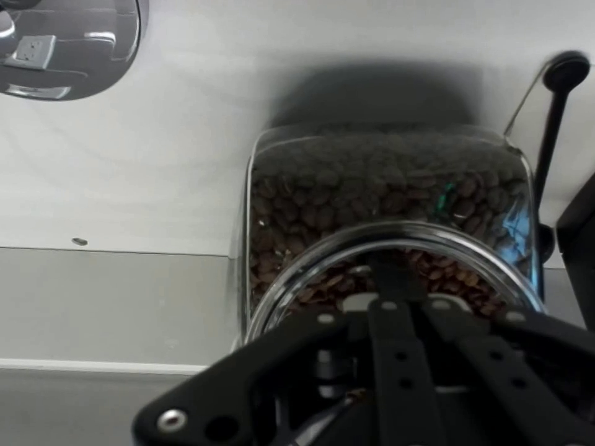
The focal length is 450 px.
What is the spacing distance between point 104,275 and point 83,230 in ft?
0.137

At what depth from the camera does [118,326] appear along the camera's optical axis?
366 mm

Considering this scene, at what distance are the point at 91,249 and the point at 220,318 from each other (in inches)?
5.22

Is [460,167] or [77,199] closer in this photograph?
[460,167]

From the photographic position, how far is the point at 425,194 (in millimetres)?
187

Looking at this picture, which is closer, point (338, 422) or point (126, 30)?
point (338, 422)

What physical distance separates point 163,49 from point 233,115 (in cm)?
5.3

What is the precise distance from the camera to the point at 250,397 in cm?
9.2

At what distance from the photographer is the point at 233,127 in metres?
0.277

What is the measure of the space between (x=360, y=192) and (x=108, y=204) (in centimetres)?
23.2

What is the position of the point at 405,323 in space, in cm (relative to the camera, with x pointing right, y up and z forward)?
(2.8, -2.6, 11.5)

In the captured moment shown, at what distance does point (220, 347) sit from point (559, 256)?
0.283 metres

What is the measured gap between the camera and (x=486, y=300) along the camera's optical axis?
0.174 m

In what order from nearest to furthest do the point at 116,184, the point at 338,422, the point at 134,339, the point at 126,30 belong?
the point at 338,422 → the point at 126,30 → the point at 116,184 → the point at 134,339

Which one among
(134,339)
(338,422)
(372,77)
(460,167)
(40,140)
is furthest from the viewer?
(134,339)

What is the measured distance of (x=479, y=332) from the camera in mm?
110

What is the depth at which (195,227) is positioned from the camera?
0.367 meters

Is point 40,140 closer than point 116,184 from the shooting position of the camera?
Yes

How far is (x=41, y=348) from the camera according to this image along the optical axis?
0.357 m

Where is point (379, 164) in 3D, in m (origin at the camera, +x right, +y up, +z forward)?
(0.035, 0.025, 0.195)

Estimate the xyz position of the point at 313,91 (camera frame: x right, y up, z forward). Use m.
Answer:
(0.009, 0.072, 0.250)

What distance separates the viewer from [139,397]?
353mm

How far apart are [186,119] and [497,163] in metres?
0.174
